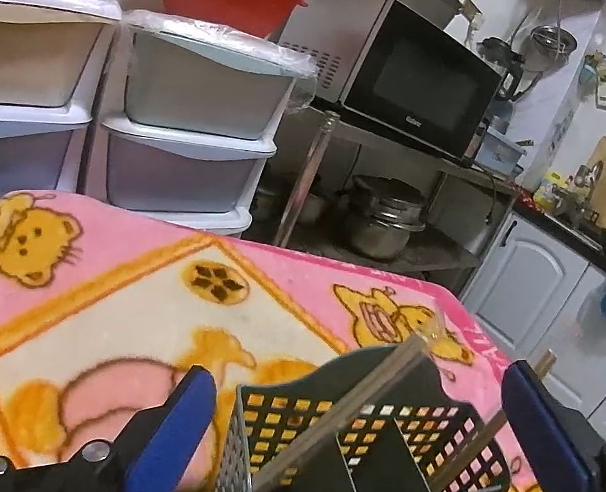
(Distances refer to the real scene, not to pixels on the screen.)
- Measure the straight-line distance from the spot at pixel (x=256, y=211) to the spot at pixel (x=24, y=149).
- 0.643 m
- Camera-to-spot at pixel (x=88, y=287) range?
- 0.400 m
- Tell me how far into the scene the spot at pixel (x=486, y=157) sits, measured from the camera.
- 1.337 m
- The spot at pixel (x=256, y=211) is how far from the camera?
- 1.049 m
